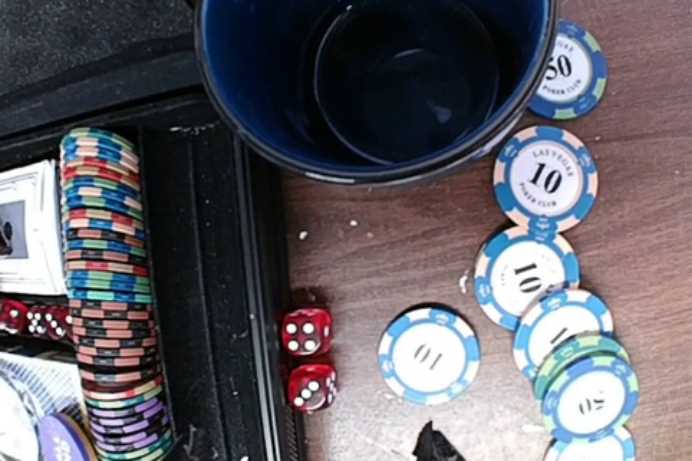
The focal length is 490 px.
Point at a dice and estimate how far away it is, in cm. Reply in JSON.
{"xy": [306, 328], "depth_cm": 18.2}
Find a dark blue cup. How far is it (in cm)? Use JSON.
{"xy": [376, 6], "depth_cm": 17.4}
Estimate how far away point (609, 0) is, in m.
0.157
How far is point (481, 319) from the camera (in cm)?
17.5
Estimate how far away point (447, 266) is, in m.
0.180
